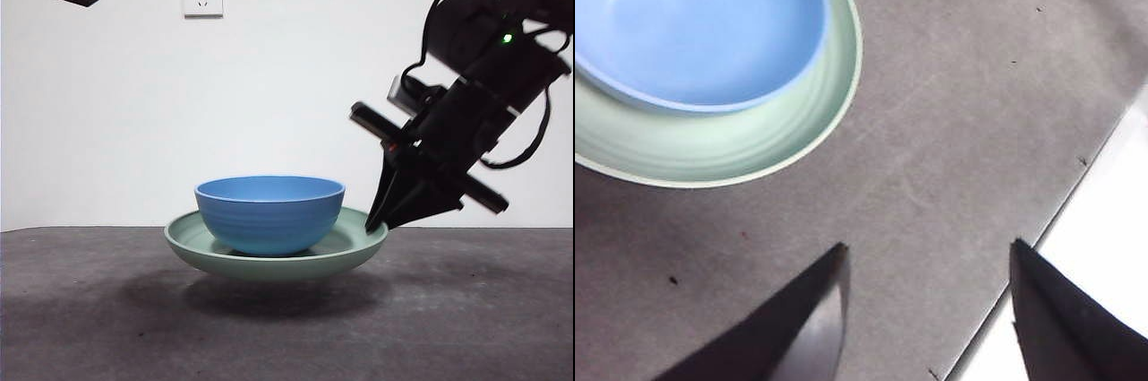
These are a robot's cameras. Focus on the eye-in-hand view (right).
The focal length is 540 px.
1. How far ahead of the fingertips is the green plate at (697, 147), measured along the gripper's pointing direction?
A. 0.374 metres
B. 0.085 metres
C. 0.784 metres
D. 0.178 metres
D
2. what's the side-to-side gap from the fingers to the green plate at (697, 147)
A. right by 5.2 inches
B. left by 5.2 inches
B
